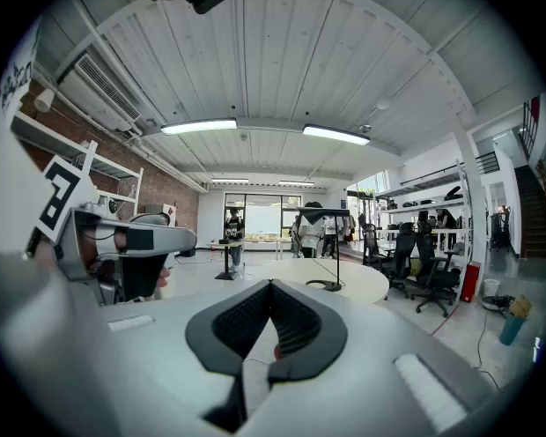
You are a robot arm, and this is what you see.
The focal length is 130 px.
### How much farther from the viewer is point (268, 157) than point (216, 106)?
Approx. 4.7ft

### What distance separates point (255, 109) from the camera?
Approx. 4.8ft

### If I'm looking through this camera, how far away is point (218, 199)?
Approx. 14.1ft

